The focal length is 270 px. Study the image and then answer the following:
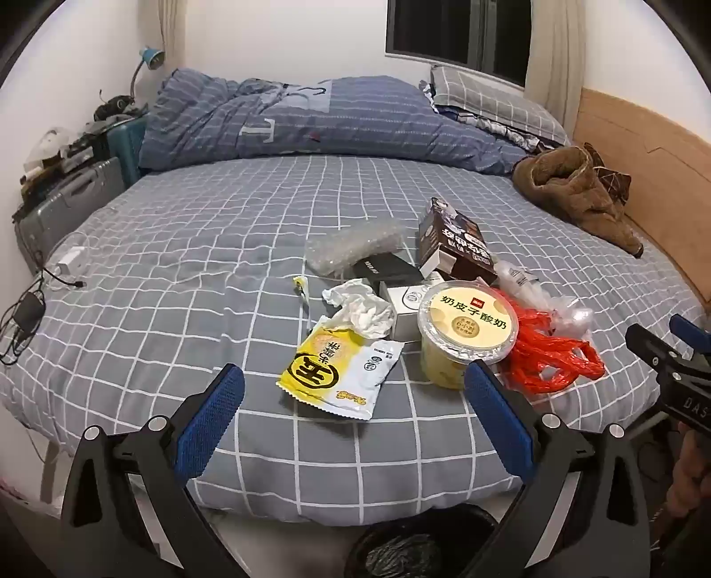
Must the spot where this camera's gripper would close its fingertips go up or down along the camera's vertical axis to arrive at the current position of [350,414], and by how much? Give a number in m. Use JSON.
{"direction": "down", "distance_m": 0.050}

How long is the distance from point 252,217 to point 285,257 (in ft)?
0.54

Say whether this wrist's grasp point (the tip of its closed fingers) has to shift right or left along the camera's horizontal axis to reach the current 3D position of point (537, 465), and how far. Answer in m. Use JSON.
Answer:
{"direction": "right", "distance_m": 0.049}

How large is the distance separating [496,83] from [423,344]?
4.940ft

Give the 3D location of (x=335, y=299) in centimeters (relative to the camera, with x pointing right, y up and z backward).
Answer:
(-1.8, -0.7, -27.5)

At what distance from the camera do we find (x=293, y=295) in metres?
0.31

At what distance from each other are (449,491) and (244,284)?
1.026 feet

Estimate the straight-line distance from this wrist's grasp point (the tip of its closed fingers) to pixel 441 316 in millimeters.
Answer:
105

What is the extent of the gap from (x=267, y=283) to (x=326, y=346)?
0.12 meters

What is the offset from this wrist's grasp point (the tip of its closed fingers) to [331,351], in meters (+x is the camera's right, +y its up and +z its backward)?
(-0.019, -0.020, -0.117)

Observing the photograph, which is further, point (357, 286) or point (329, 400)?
point (357, 286)

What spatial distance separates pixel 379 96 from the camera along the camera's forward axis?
0.77 m

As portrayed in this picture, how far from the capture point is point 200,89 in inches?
25.79

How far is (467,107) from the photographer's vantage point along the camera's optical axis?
80.6 cm

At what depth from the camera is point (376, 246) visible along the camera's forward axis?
1.146 ft

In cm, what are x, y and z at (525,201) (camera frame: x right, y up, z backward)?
(52.6, 27.8, -68.1)

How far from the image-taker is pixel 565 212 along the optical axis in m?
0.59

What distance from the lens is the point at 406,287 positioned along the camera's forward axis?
11.15 inches

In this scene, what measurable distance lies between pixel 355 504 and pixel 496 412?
0.527 feet

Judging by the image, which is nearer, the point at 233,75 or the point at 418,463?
the point at 418,463

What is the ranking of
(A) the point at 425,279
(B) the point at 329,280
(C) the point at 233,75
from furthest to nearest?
(C) the point at 233,75
(B) the point at 329,280
(A) the point at 425,279

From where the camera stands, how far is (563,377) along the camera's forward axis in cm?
16.9

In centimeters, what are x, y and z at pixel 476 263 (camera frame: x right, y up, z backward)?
(14.6, 3.4, -29.8)

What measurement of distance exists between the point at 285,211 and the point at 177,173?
1.992 ft

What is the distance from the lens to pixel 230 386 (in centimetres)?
9.0

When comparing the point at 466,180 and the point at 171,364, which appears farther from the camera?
the point at 466,180

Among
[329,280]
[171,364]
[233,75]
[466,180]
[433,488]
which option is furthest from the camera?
[233,75]
